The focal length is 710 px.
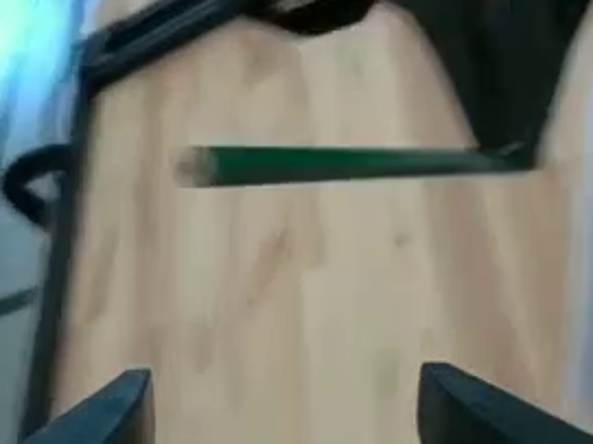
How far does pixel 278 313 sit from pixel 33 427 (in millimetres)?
221

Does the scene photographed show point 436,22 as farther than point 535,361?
No

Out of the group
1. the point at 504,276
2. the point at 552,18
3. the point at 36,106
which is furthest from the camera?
the point at 36,106

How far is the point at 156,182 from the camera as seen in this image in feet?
2.08

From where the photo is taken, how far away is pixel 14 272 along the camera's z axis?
2161mm

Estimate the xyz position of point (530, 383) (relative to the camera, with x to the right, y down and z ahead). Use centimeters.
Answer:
(12.3, 8.7, 38.6)

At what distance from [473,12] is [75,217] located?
1.665 ft

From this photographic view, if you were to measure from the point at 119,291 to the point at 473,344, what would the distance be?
0.984 feet

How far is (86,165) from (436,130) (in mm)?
362

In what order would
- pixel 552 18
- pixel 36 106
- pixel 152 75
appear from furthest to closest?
pixel 36 106 → pixel 152 75 → pixel 552 18

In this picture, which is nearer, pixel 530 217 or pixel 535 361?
pixel 535 361

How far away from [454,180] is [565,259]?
9.5cm

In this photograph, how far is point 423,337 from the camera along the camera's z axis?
42.9 cm

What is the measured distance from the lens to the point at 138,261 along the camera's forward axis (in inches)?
23.17

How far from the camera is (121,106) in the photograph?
0.74 metres

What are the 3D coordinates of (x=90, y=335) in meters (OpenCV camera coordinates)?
(-0.170, 0.094, 0.567)

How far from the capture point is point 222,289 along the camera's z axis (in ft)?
1.73

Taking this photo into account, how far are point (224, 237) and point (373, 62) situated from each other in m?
0.18

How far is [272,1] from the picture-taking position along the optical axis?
0.908ft

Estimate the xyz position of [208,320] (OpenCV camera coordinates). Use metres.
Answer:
(-0.065, 0.073, 0.517)

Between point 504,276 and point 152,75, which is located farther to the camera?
point 152,75

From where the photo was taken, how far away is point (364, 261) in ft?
1.58

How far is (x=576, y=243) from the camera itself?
0.42 metres
